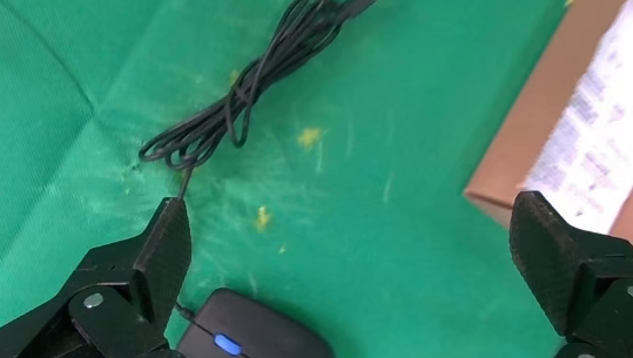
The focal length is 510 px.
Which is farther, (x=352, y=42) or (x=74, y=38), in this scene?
(x=352, y=42)

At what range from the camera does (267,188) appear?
0.32 m

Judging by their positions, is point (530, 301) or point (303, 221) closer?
point (303, 221)

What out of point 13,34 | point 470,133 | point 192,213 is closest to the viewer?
point 13,34

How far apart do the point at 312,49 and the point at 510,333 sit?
1.003 feet

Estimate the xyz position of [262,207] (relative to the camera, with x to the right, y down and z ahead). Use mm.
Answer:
(-34, 18, 323)

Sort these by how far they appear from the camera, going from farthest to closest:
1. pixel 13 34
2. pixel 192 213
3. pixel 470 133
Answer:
1. pixel 470 133
2. pixel 192 213
3. pixel 13 34

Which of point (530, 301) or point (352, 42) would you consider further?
point (530, 301)

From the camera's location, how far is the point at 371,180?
1.159ft

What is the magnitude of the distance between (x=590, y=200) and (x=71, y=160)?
404 millimetres

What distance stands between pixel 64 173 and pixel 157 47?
84 mm

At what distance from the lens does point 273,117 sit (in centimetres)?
31.4

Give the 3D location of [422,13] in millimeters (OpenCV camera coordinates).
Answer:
(71, -111, 344)

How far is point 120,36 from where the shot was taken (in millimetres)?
269

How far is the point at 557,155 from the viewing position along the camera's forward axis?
41.2 cm

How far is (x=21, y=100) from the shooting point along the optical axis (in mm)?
255

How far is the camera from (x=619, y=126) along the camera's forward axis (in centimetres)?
43.4

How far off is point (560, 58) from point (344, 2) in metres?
0.18

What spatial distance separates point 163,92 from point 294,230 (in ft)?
0.39

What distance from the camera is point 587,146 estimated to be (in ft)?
1.39

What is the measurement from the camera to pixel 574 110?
1.338ft

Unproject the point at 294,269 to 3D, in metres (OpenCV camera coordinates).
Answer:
(-0.015, 0.060, 0.342)

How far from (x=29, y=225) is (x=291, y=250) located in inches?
6.04
